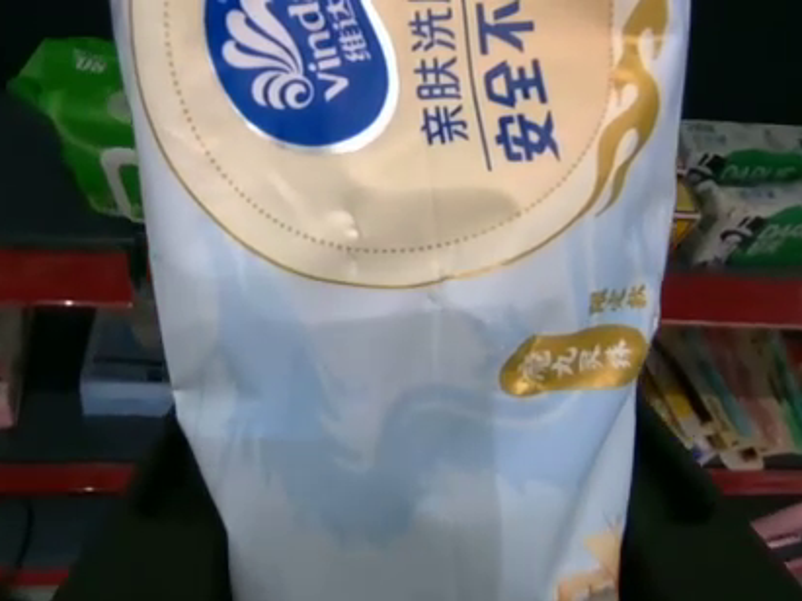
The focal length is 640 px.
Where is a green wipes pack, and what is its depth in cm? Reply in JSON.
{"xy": [69, 84], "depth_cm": 34.6}
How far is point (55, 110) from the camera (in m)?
0.341
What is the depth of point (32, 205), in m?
0.430
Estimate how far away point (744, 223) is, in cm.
43.9
